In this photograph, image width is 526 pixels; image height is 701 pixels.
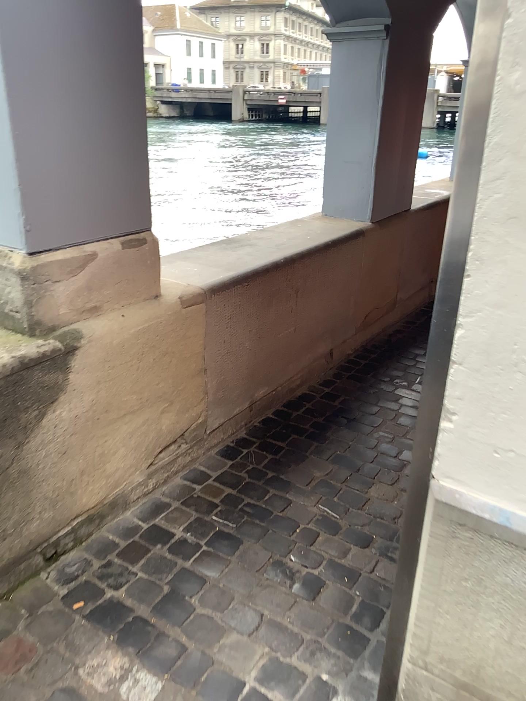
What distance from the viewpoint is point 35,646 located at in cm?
148

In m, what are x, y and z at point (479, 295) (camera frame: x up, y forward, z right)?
(0.07, 0.85, 0.32)

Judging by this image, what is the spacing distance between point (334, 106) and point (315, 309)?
1.09m

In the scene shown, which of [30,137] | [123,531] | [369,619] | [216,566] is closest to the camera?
[30,137]

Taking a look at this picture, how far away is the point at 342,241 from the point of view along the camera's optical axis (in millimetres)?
2859

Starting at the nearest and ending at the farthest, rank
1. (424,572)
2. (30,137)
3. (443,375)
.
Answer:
(443,375), (424,572), (30,137)

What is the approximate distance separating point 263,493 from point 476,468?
126 centimetres

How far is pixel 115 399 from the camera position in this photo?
184 centimetres

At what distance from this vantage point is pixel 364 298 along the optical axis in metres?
3.28

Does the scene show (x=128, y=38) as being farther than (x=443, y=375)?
Yes

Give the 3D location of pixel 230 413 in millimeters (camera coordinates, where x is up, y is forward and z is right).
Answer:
(-293, 2420, -132)

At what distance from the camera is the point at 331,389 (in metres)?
2.88

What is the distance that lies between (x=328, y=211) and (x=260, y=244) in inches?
30.4

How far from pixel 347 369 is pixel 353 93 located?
4.67 ft

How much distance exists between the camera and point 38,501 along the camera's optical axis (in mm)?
1648

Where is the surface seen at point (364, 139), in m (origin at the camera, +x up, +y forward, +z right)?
(1.07, 3.06, 0.54)

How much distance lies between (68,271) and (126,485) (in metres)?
0.77

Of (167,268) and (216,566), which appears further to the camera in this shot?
(167,268)

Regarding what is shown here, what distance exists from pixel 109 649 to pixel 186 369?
93 cm

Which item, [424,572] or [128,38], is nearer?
[424,572]

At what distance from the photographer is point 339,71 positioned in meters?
2.95

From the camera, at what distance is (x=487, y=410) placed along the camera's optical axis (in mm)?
878

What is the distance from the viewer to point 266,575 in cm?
172
